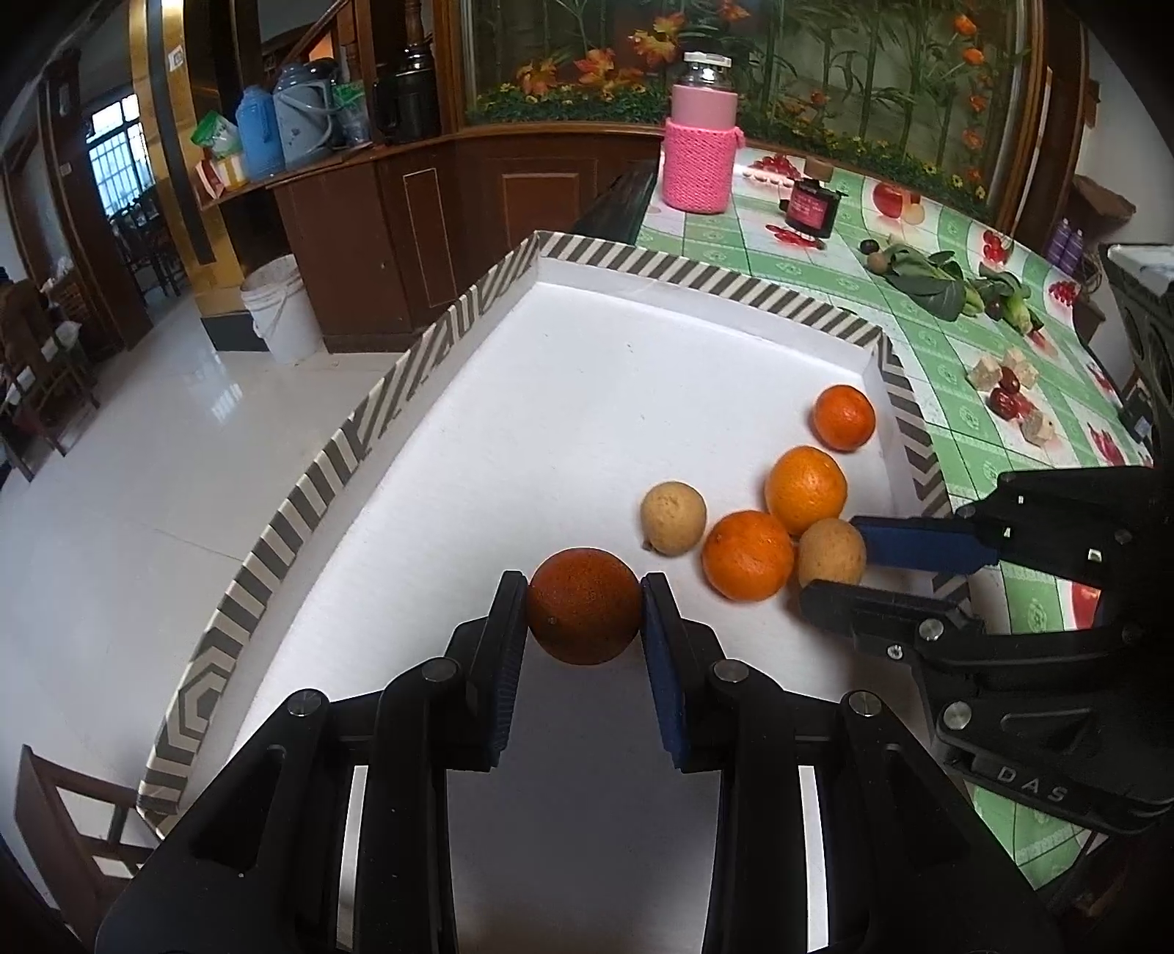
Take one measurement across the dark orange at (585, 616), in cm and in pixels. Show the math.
Real span ~ 3.0 cm
Edges: (585, 547), (585, 665)
Span in pixels = 665 - 547 = 118 px
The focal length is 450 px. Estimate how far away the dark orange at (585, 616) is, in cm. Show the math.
Depth = focal length * real span / span in pixels = 450 * 3.0 / 118 = 11.4 cm
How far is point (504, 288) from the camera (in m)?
0.23
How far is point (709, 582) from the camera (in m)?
0.15
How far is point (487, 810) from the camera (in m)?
0.10
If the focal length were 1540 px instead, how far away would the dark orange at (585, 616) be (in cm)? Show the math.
Depth = focal length * real span / span in pixels = 1540 * 3.0 / 118 = 39.2 cm
